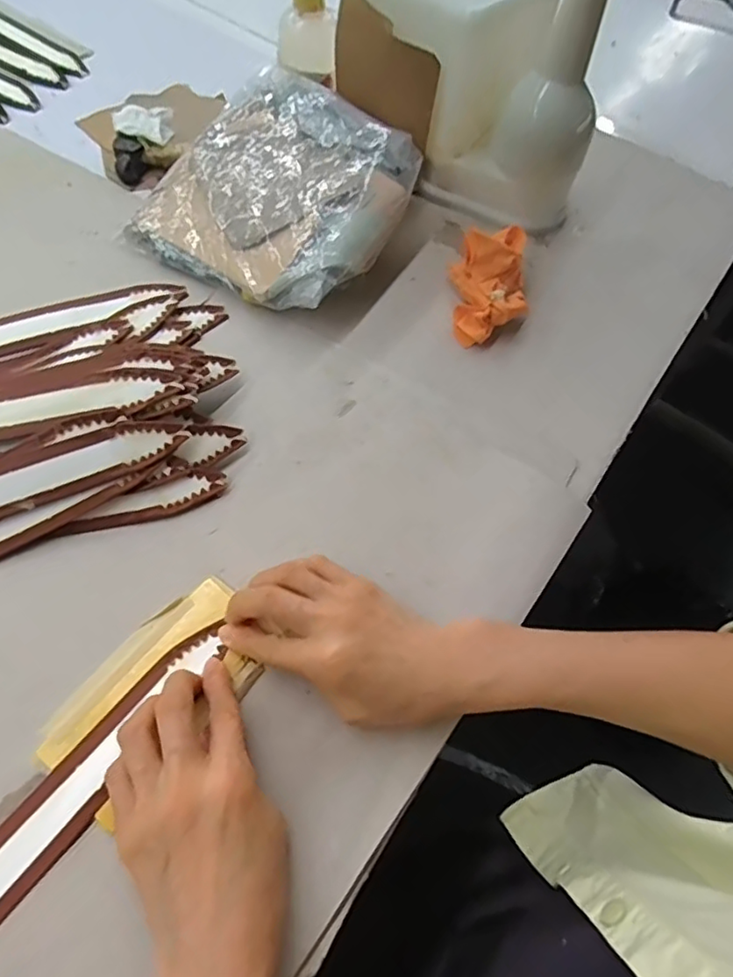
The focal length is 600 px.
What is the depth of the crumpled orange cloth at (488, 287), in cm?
51.2
